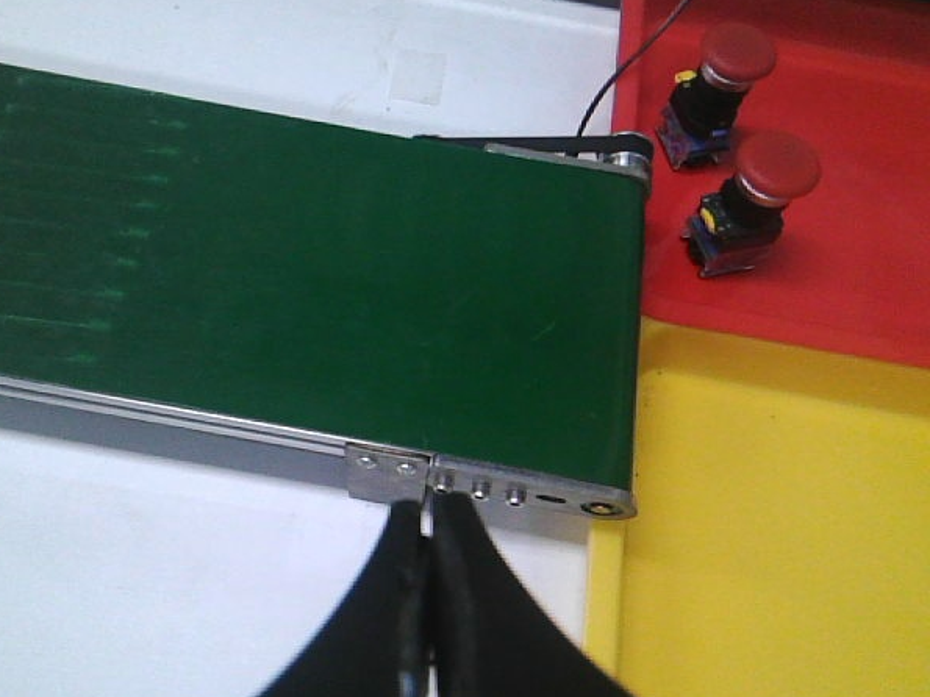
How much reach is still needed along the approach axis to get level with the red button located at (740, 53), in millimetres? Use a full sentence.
Only counting the approach direction, the red button located at (740, 53) is forward of the fingertip plane by 318 millimetres.
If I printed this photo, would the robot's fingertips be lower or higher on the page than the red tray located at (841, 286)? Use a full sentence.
In the photo, the robot's fingertips appear lower than the red tray located at (841, 286).
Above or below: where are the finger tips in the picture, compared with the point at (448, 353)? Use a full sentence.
In the picture, the finger tips are below the point at (448, 353).
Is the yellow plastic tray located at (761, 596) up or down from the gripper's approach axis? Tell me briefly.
The gripper should go down.
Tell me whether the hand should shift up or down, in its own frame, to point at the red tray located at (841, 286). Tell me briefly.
The gripper should go down.
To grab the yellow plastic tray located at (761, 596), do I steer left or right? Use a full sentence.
Aligning the TCP with the yellow plastic tray located at (761, 596) requires a shift to the right.
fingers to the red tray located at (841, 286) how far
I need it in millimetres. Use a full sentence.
The gap from the gripper tips to the red tray located at (841, 286) is around 380 millimetres.
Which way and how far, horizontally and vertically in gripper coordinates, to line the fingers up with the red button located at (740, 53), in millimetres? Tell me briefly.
It's 152 millimetres right and 72 millimetres up.
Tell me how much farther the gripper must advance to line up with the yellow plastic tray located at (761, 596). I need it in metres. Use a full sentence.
The remaining forward travel before the fingers are even with the yellow plastic tray located at (761, 596) is 0.187 metres.
